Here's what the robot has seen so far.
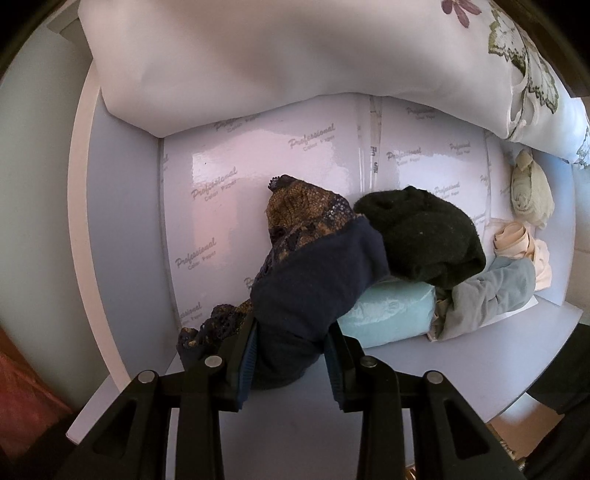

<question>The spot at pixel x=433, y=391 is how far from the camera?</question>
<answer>Approximately 52 mm.</answer>
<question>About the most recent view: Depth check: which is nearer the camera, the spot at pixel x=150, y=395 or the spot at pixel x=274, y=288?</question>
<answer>The spot at pixel x=150, y=395 sits closer.</answer>
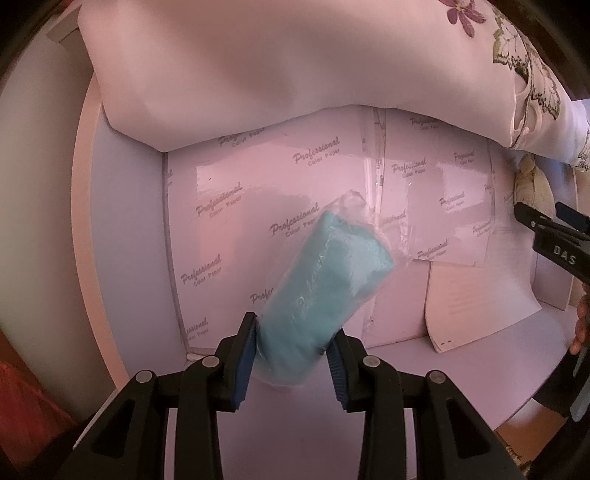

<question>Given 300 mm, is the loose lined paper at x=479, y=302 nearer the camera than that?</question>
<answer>yes</answer>
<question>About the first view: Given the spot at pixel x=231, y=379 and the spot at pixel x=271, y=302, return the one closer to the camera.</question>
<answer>The closer one is the spot at pixel x=231, y=379.</answer>
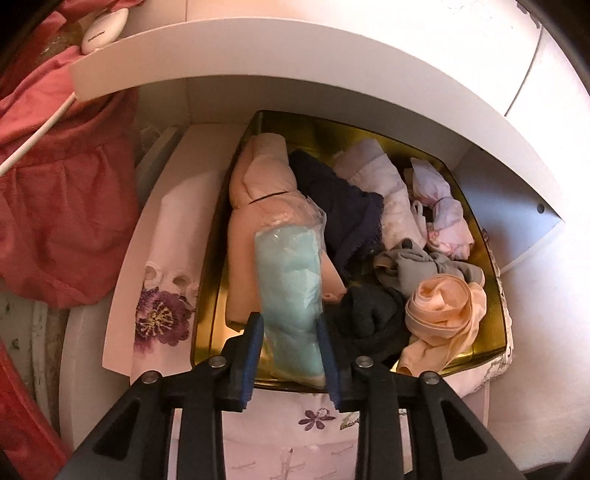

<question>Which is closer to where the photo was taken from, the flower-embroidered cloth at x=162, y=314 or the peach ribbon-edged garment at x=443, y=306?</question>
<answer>the peach ribbon-edged garment</answer>
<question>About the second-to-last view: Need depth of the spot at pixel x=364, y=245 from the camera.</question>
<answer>Estimated at 83 mm.</answer>
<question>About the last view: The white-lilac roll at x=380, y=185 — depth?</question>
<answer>Somewhere near 198 mm.</answer>
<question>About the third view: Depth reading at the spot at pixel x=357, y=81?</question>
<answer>The depth is 79 mm.</answer>
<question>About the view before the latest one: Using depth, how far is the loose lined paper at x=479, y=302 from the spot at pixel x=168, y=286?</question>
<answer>Roughly 264 mm in a straight line.</answer>
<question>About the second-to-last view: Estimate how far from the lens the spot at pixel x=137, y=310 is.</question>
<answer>The camera is 107 mm from the spot at pixel x=137, y=310.</answer>
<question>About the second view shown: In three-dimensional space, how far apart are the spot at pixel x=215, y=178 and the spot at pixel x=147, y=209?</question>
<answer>Looks like 47 mm.</answer>
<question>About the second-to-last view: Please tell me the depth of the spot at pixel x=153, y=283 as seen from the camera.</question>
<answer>The camera is 125 mm from the spot at pixel x=153, y=283.</answer>
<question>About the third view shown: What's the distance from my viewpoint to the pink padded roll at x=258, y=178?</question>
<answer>It's 169 mm away.</answer>
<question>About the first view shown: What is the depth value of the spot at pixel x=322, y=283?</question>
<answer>89 mm.</answer>
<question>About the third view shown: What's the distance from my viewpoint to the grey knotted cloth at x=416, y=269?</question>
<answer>That's 159 mm.</answer>
